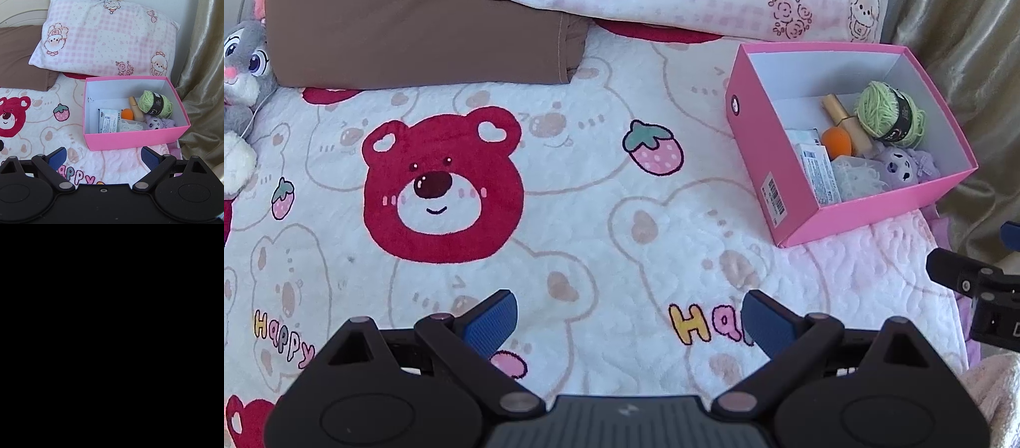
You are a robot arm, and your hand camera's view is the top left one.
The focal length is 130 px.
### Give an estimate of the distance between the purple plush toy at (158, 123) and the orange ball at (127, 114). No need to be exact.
About 10 centimetres, straight-line.

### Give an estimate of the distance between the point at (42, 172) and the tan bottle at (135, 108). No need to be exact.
About 38 centimetres, straight-line.

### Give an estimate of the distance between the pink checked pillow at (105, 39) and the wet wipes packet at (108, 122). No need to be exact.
About 35 centimetres, straight-line.

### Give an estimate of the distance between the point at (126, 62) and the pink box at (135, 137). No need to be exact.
About 34 centimetres, straight-line.

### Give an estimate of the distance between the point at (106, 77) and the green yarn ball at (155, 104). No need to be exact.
About 17 centimetres, straight-line.

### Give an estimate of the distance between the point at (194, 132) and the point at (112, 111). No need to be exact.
About 47 centimetres, straight-line.

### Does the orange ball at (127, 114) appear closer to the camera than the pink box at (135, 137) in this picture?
No

